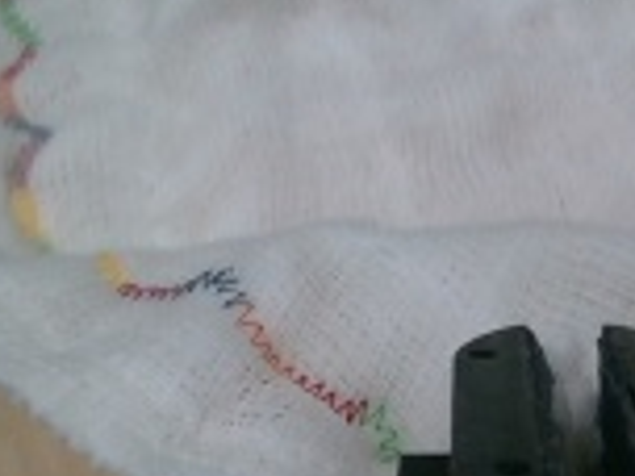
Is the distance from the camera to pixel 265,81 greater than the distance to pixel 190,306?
yes
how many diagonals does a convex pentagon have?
It has five diagonals.
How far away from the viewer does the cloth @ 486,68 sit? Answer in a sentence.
It's about 190mm away.
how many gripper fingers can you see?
Two dark fingers are visible.
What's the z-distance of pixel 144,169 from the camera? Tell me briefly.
Roughly 174mm from the viewpoint.
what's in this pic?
A close-up of white fabric with a wavy line of multicolored stitching, with dark gripper fingers at the lower right.
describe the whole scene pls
Thin, pale woven fabric fills most of the blurry view, with a fold or edge running across the middle. Zigzag stitching in green, red, orange, dark blue and yellow curves along the left and lower parts. Black gripper parts show at the bottom right, and a tan surface peeks out at the bottom left corner.
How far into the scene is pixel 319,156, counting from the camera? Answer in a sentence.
I'd say 168mm.
